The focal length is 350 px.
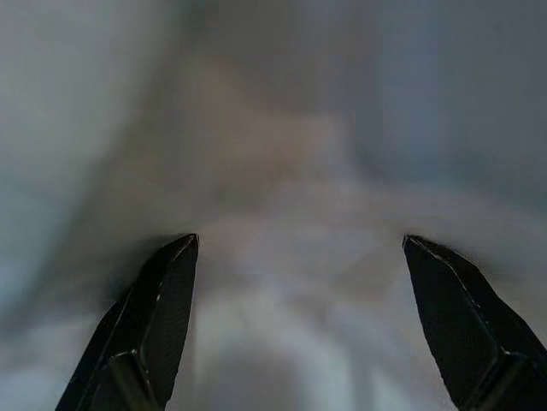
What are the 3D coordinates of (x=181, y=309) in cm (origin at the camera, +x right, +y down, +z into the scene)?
(-2.3, 2.7, 8.8)

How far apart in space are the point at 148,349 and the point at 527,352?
0.247 feet

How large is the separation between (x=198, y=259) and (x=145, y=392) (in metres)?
0.045

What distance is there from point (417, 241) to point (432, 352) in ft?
0.109

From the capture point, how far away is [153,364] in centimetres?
7.0

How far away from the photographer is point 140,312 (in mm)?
73

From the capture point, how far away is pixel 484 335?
0.073 metres

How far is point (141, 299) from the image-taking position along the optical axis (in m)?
0.076

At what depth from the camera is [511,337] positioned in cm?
7.2

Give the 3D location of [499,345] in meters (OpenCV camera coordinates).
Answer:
(0.046, 0.029, 0.071)

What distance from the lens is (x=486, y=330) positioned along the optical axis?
7.5cm

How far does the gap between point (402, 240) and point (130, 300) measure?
0.244 ft

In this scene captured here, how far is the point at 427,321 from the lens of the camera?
0.281 ft

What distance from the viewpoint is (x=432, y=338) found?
0.081 m

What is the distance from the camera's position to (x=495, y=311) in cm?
8.3

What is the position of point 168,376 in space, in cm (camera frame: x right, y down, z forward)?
(-2.4, 3.9, 7.8)
